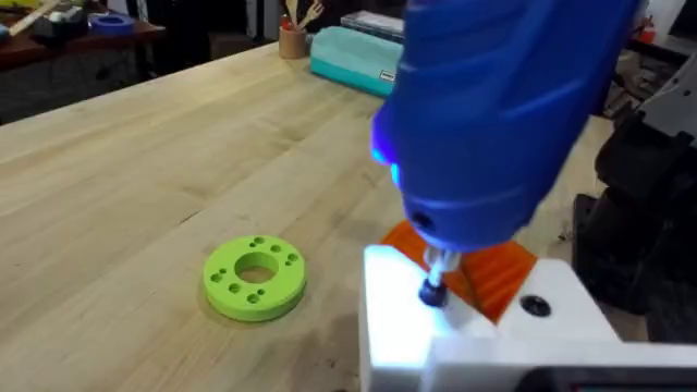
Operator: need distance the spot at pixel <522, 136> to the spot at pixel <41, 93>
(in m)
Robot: 2.865
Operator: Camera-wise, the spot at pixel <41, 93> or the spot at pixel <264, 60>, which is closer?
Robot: spot at pixel <264, 60>
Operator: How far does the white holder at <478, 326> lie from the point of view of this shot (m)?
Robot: 0.093
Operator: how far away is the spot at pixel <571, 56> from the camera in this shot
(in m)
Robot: 0.073
